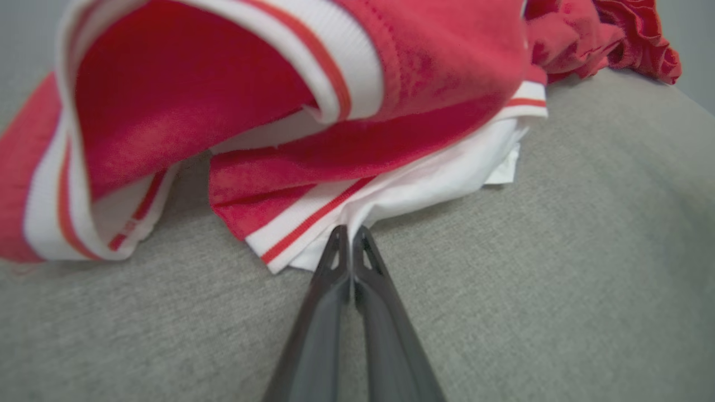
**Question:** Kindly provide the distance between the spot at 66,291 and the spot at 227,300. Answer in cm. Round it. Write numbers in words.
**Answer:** Five centimetres

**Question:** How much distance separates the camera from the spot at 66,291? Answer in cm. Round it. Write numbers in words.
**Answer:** Eight centimetres

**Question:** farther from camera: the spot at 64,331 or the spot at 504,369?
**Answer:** The spot at 504,369

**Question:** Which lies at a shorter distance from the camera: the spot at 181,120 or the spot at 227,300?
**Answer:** The spot at 181,120

